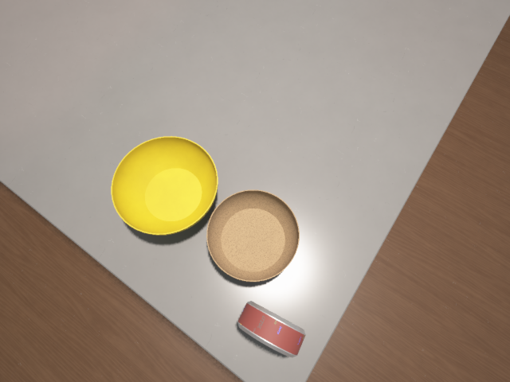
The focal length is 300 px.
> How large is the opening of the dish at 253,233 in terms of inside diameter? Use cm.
13.0cm.
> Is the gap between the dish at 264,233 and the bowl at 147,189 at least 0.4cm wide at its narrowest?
Yep.
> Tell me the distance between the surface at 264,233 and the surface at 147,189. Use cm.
20.6cm.
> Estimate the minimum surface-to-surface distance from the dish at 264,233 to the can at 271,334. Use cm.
2.4cm.
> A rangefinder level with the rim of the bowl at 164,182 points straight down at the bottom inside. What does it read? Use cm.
5.1cm.
